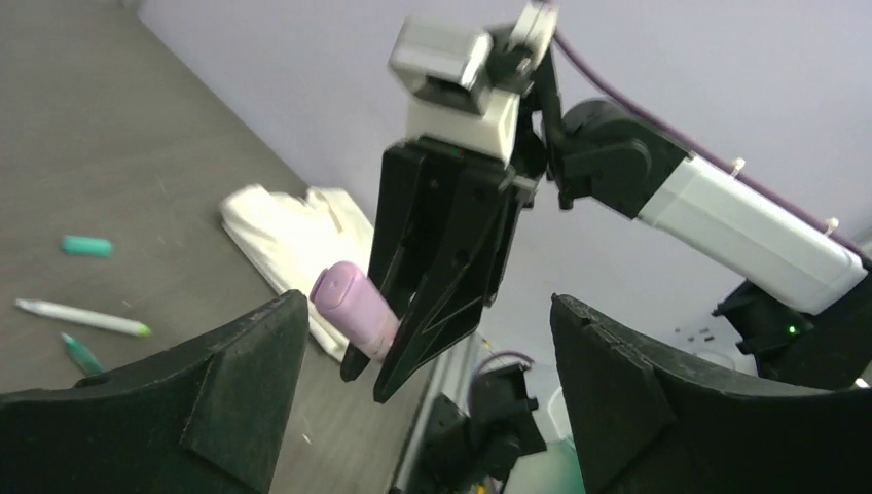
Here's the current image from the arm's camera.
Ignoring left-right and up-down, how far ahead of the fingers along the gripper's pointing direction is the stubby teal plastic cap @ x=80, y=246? Close to 15.3 cm.
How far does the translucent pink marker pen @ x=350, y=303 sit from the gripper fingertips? It's 3.4 cm.
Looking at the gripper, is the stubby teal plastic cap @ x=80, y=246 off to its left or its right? Pretty sure it's left.
